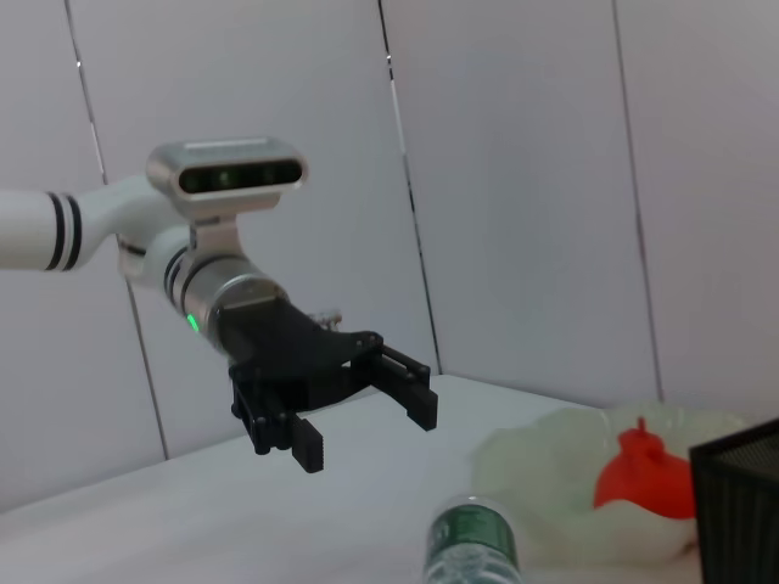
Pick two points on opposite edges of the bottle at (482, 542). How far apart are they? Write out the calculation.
Actual size: about 5.3 cm
Opposite edges: (427, 542), (514, 542)
Size in the image = 514 - 427 = 87 px
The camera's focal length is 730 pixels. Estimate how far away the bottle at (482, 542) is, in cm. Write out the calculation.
Distance from the camera = focal length * actual size / size in the image = 730 * 5.3 / 87 = 44.5 cm
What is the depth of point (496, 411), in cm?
88.0
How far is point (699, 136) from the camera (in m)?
0.658
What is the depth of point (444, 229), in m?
1.017
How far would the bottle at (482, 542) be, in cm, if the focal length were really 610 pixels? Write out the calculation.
Distance from the camera = focal length * actual size / size in the image = 610 * 5.3 / 87 = 37.2 cm
